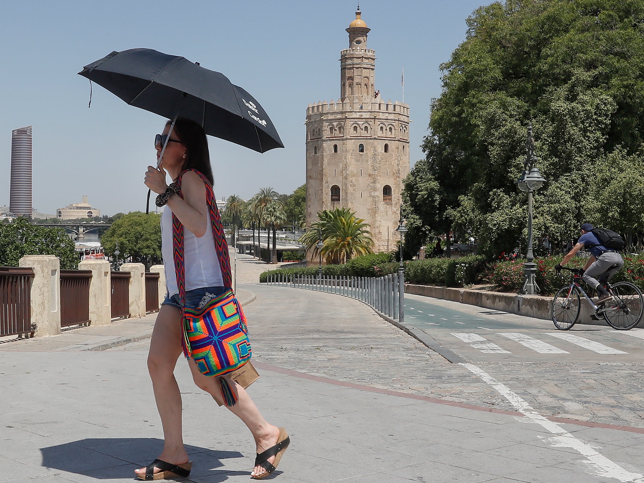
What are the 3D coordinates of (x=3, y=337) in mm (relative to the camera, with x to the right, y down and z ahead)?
(-5013, 1519, 11886)

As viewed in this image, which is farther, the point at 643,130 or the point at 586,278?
the point at 643,130

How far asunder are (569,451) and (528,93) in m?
30.2

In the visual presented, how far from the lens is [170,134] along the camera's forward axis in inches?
163

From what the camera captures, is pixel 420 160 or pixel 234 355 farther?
pixel 420 160

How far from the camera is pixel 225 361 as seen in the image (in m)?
3.87

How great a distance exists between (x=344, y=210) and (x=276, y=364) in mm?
71140

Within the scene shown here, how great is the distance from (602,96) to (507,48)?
27.8 feet

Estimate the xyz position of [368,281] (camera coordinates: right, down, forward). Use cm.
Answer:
(181, 156, 2920)

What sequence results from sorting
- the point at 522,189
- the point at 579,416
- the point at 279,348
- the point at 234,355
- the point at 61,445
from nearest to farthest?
the point at 234,355, the point at 61,445, the point at 579,416, the point at 279,348, the point at 522,189

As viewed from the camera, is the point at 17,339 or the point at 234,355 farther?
the point at 17,339

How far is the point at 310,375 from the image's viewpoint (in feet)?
25.8

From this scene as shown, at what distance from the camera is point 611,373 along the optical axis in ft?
26.3

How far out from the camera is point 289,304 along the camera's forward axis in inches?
1142

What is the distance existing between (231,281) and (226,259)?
0.13m

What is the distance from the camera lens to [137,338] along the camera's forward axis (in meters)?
12.4

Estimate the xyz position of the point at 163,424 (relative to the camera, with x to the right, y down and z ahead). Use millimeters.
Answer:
(-867, 1003, 4118)

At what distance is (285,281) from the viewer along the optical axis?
76165mm

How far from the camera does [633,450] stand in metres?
4.77

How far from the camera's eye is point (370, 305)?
26156 millimetres

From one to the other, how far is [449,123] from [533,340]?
1130 inches

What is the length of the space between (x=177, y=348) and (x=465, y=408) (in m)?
2.87

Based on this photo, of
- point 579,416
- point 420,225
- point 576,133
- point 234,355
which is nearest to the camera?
point 234,355
